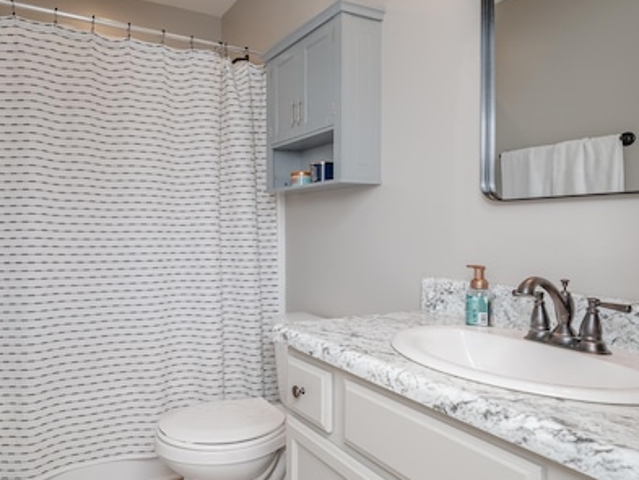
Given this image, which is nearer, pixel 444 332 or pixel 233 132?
pixel 444 332

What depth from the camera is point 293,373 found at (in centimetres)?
117

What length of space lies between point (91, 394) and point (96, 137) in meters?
1.09

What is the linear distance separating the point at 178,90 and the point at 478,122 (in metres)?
1.35

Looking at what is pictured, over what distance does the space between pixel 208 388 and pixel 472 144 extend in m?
1.55

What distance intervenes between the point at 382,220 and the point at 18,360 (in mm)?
1522

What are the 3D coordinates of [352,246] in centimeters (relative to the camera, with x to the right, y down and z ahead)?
(12, 3, 187)

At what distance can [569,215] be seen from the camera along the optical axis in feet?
3.81

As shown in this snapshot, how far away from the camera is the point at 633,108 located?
1058mm

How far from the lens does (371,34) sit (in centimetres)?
166

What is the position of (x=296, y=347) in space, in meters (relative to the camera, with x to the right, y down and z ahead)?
(-0.06, 0.26, 1.11)

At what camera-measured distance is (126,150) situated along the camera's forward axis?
196 centimetres

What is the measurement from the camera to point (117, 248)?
1.94 meters

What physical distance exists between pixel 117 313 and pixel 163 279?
0.79 feet

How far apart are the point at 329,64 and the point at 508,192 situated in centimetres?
79

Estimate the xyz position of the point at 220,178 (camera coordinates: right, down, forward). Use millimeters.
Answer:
(-475, -293, 2171)

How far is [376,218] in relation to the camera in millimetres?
1731

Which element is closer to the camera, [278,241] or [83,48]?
[83,48]

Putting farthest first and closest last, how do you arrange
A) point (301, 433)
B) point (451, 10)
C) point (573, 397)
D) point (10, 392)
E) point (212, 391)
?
point (212, 391) → point (10, 392) → point (451, 10) → point (301, 433) → point (573, 397)

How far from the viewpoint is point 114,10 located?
8.72 ft

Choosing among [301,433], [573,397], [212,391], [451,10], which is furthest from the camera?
[212,391]

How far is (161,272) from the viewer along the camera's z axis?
204cm

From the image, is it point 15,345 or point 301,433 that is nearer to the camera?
point 301,433
